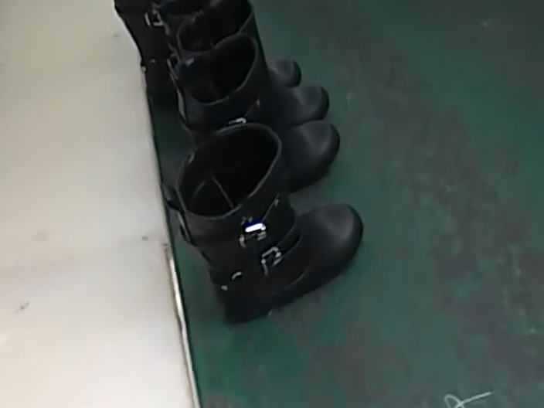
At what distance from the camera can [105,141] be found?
0.809 metres

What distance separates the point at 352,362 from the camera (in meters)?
0.502

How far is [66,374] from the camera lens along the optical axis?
46.0 centimetres

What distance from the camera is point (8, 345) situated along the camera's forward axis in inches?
19.12

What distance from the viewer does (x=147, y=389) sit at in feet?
1.455

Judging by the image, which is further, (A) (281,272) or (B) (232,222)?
(A) (281,272)

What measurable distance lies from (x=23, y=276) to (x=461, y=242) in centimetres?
42.6

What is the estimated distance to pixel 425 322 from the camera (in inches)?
20.47

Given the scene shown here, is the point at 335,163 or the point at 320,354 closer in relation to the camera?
the point at 320,354

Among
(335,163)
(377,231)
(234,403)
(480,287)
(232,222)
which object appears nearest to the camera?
(232,222)

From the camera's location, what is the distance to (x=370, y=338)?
51.6 centimetres

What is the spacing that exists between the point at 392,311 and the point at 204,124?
9.75 inches

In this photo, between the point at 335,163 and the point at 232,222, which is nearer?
the point at 232,222

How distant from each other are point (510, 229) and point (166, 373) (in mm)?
365

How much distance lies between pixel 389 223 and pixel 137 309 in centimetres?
26.8

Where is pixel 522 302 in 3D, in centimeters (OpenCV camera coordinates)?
(22.9, 9.0, 52.0)

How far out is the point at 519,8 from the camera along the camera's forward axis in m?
1.065

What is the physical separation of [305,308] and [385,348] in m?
0.081

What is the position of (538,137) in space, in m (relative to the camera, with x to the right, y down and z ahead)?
(0.321, -0.080, 0.687)

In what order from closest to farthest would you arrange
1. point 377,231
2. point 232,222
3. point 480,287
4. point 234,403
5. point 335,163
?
point 232,222 → point 234,403 → point 480,287 → point 377,231 → point 335,163

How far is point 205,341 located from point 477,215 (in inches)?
12.13

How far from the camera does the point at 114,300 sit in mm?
502

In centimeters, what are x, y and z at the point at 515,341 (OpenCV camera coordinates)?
(21.0, 11.9, 49.1)
